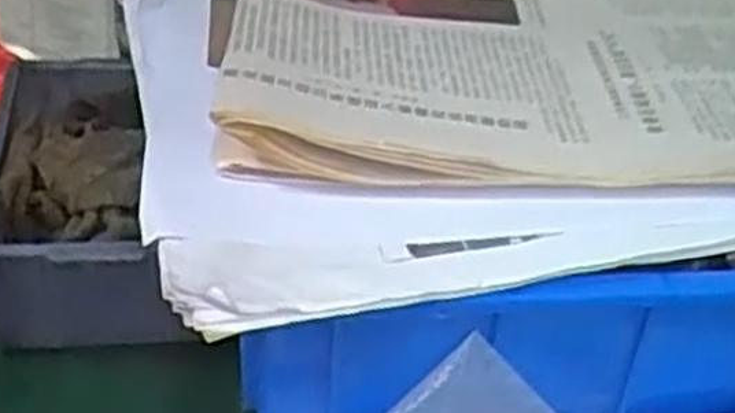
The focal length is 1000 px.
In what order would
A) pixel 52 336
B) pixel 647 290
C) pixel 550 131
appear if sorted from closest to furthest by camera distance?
pixel 647 290 → pixel 550 131 → pixel 52 336

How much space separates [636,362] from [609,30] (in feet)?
0.50

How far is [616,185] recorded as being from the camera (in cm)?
34.9

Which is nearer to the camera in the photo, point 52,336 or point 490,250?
point 490,250

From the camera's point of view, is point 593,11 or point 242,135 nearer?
point 242,135

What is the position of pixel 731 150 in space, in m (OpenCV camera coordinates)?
(0.132, -0.021, 0.356)

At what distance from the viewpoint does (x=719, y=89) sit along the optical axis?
1.271ft

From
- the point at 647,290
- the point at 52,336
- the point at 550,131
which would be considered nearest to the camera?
the point at 647,290

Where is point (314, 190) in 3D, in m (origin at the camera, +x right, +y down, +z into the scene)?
(-0.018, -0.006, 0.360)

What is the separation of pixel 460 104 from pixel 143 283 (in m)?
0.14

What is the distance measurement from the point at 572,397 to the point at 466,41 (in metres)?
0.16

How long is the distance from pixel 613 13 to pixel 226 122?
0.646ft

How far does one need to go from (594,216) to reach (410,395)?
0.09 metres

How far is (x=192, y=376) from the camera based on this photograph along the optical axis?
410 mm

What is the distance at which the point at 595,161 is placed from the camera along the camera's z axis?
357mm

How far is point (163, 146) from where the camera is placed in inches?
15.26

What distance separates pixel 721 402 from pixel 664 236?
0.305 feet

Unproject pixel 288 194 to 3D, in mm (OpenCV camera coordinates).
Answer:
(-28, -4, 362)

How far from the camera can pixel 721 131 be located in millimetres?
364

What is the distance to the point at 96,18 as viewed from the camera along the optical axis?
2318mm

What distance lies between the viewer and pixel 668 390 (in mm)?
375

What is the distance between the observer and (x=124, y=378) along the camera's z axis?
1.356 feet

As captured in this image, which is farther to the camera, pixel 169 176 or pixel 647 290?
pixel 169 176
